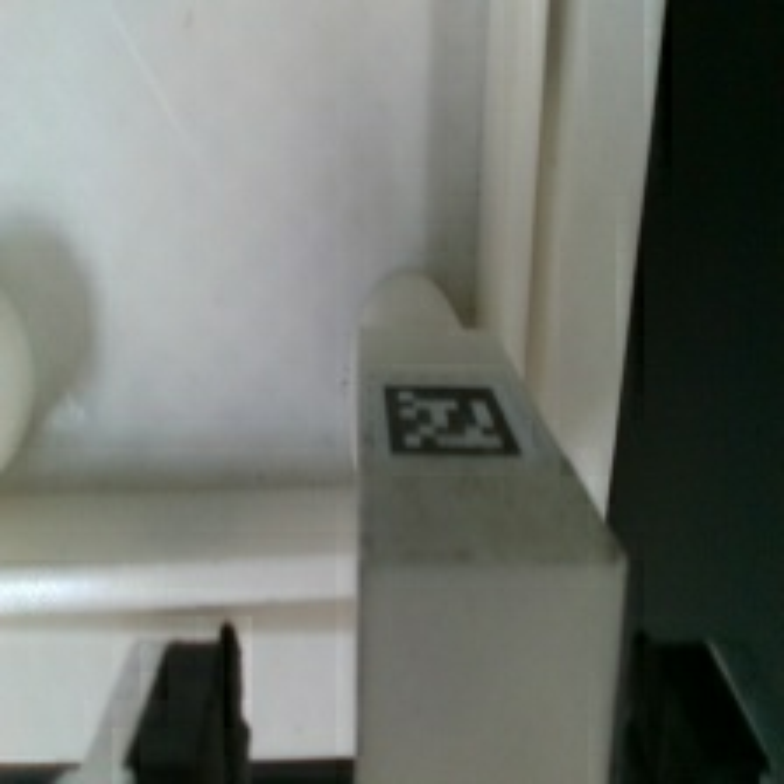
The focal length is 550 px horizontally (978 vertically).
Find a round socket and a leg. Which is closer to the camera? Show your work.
Round socket: pixel (19, 369), depth ≈ 14.3 cm
Leg: pixel (474, 526), depth ≈ 7.0 cm
Depths: 7.0 < 14.3
Closer to the camera: leg
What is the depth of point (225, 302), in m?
0.15
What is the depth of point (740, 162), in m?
0.16
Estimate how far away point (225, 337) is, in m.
0.15
